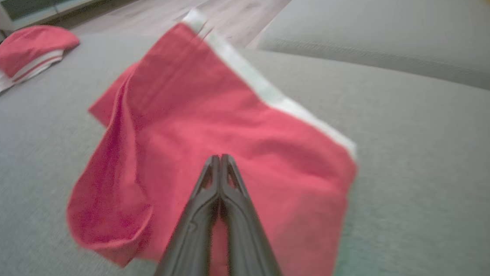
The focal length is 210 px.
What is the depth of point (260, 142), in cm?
12.9
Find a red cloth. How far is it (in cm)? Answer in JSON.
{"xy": [217, 109], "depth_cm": 14.3}
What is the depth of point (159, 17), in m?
1.72
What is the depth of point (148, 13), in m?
1.83
